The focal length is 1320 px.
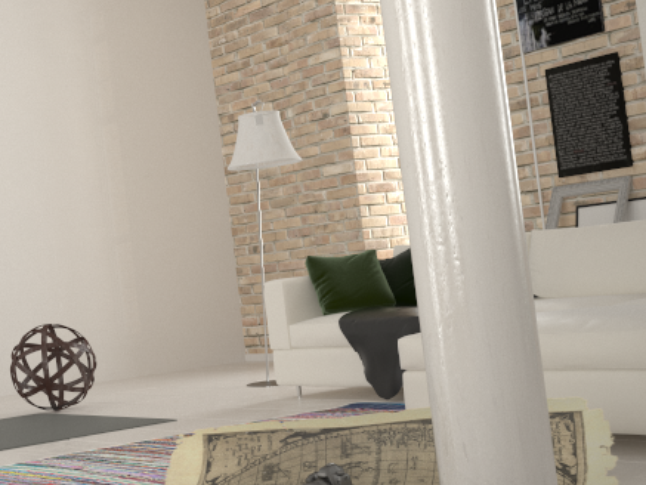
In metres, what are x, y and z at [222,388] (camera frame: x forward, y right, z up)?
(8.75, -0.64, -0.95)

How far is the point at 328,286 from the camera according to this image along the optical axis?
24.9 feet

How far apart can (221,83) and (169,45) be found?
55 centimetres

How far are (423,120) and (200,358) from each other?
8185mm

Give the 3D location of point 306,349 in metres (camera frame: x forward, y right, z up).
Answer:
(7.47, -0.09, -0.59)

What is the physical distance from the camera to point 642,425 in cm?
461

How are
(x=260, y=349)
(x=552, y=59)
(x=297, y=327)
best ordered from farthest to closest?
(x=260, y=349) > (x=552, y=59) > (x=297, y=327)

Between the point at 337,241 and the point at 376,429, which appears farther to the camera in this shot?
the point at 337,241

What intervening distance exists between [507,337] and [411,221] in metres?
0.32

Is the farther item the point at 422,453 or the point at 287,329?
the point at 287,329

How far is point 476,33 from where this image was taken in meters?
2.99

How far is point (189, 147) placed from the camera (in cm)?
1112

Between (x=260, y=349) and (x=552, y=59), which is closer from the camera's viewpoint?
(x=552, y=59)

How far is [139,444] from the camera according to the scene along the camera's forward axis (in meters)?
6.01

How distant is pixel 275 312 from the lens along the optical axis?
25.0 feet

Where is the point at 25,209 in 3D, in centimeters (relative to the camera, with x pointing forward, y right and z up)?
(1004, -225, 26)

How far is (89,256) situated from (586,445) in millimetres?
6688

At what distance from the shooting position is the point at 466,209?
9.72ft

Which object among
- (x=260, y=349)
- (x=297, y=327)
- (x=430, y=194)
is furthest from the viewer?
(x=260, y=349)

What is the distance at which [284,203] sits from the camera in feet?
35.4

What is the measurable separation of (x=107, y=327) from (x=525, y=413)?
25.4 ft

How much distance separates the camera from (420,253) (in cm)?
302

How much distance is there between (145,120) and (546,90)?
3.41m
